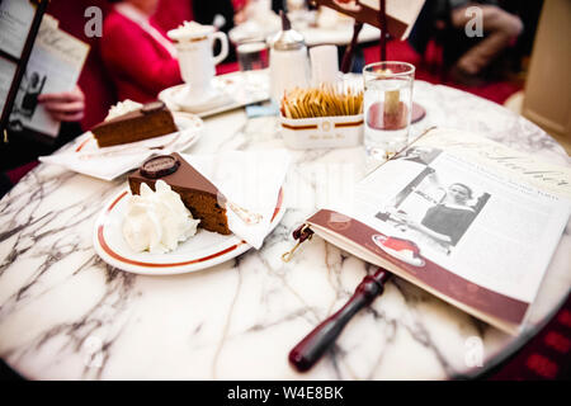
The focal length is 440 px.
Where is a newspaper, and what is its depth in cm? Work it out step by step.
Location: (47, 76)
Opposite edges: (28, 127), (64, 32)
Apparent size = √((64 - 28)² + (127 - 32)²) = 102 px
Actual size ≈ 18.3 cm
Depth = focal length × actual size / apparent size = 440 × 18.3 / 102 = 78.9 cm
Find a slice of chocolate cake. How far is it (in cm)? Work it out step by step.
Location: (187, 189)
Opposite edges: (146, 161), (231, 232)
Apparent size = √((231 - 146)² + (232 - 161)²) = 111 px
Actual size ≈ 10.8 cm
Depth = focal length × actual size / apparent size = 440 × 10.8 / 111 = 42.8 cm
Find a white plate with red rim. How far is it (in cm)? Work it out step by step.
Location: (174, 259)
Opposite edges: (93, 241), (270, 231)
Apparent size = √((270 - 93)² + (241 - 231)²) = 177 px
Actual size ≈ 16.1 cm
Depth = focal length × actual size / apparent size = 440 × 16.1 / 177 = 40.0 cm
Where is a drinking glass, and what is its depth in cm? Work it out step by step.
Location: (387, 108)
Opposite edges: (382, 160), (391, 62)
Apparent size = √((391 - 382)² + (160 - 62)²) = 98 px
Actual size ≈ 12.0 cm
Depth = focal length × actual size / apparent size = 440 × 12.0 / 98 = 53.9 cm
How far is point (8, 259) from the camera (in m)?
0.44
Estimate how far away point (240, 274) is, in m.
0.40
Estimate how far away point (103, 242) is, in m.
0.42
